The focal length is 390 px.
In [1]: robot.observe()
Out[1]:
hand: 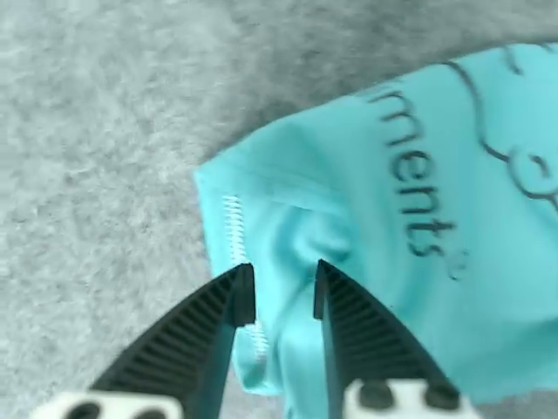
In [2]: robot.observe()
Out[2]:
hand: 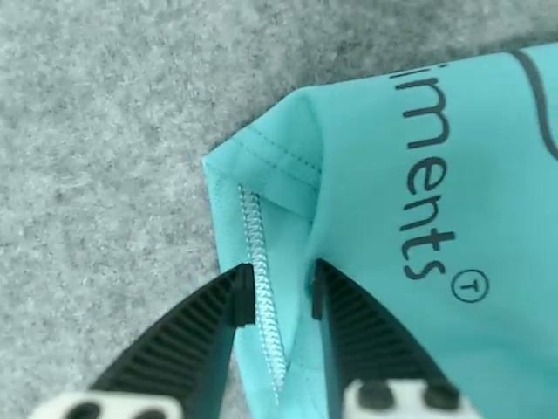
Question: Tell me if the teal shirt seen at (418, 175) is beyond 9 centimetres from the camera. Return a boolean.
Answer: true

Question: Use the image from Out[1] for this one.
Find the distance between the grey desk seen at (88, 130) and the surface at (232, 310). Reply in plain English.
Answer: Straight-line distance, the grey desk seen at (88, 130) to the surface at (232, 310): 11 centimetres.

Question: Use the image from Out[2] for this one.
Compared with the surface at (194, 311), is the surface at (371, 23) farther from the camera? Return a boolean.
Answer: true

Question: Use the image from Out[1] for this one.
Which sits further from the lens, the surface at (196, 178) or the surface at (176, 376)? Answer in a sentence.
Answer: Of the surface at (176, 376) and the surface at (196, 178), the one sitting further away is the surface at (196, 178).

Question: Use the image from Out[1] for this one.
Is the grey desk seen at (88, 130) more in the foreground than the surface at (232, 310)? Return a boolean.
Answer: false

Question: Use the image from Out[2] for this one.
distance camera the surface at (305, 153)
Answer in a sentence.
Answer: Seen from the camera, the surface at (305, 153) lies at a depth of 13 centimetres.

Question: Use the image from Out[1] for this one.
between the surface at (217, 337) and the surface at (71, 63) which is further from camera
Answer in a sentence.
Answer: Checking the surface at (217, 337) against the surface at (71, 63), the farther from the camera turns out to be the surface at (71, 63).

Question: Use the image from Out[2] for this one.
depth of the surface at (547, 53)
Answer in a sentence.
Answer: Measured from the camera, the surface at (547, 53) is 12 centimetres away.

